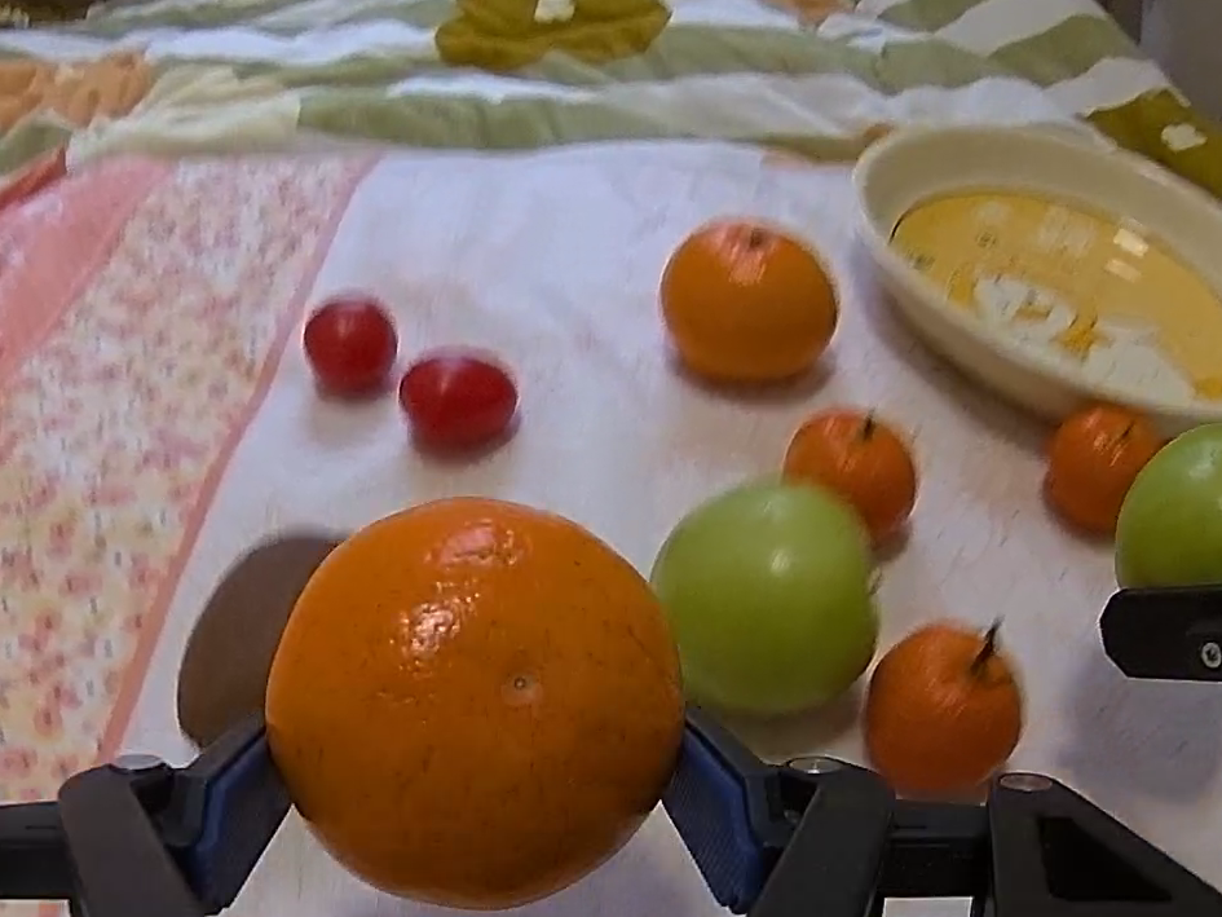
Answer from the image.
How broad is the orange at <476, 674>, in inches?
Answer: 2.2
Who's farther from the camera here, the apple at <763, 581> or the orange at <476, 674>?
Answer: apple
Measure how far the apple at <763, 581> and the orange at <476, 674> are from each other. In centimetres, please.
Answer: 10.3
